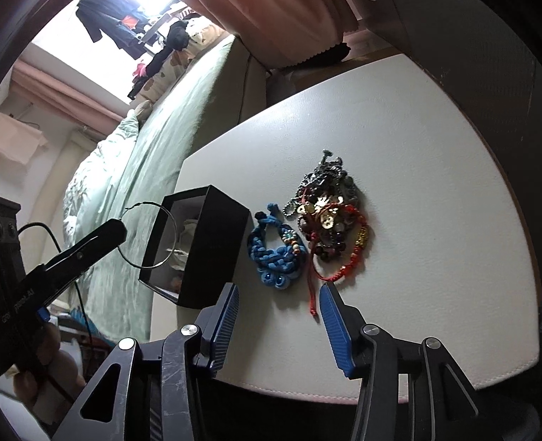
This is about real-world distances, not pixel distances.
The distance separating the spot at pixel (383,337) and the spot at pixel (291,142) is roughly 0.22 meters.
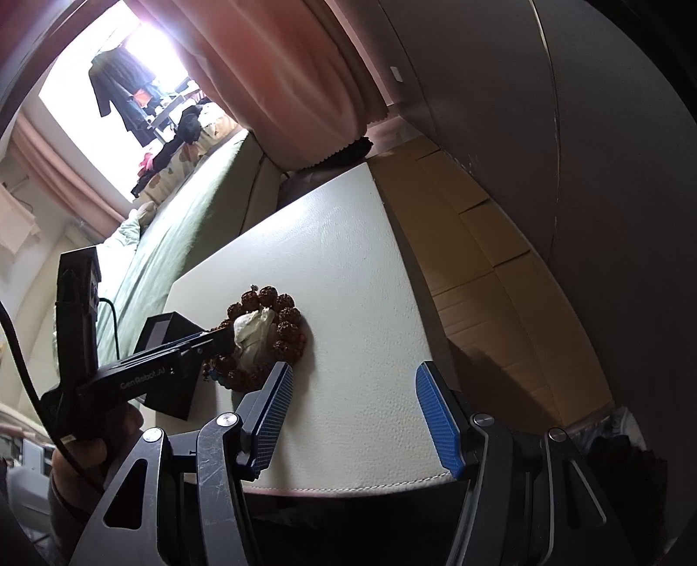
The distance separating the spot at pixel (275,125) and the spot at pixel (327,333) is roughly 1.39 meters.
